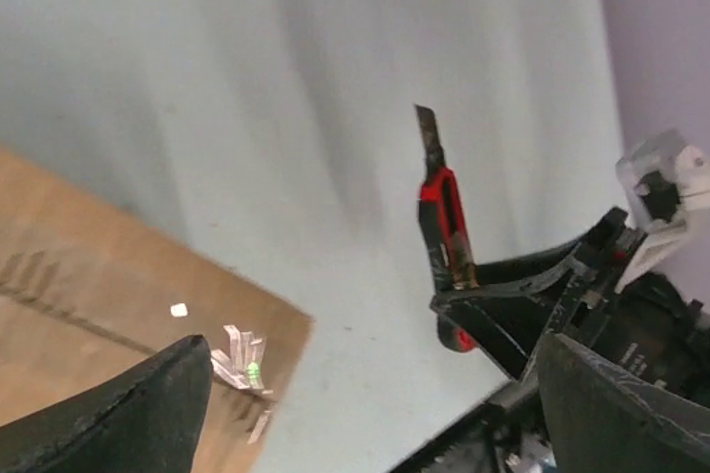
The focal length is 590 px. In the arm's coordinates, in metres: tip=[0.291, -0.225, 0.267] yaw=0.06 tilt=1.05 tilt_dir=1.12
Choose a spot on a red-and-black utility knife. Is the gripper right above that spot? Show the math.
Red-and-black utility knife: at (440, 207)
Where the gripper would land: (170, 310)
Gap right in the picture ≈ 0.170 m
Gap up in the picture ≈ 0.053 m
Picture right, in the arm's axes = (cos(yaw), sin(yaw)) = (cos(0.06), sin(0.06)) = (0.998, 0.060)
Picture up, in the arm's axes = (-sin(yaw), cos(yaw)) = (-0.060, 0.998)
Move = gap right × picture right + gap up × picture up = 0.170 × (0.998, 0.060) + 0.053 × (-0.060, 0.998) = (0.166, 0.063) m
New position = tip + move = (0.291, -0.225) + (0.166, 0.063) = (0.457, -0.162) m
Distance to move = √(0.166² + 0.063²) = 0.178 m
Lined up (within 0.02 m)? 0.178 ≥ 0.02, so no
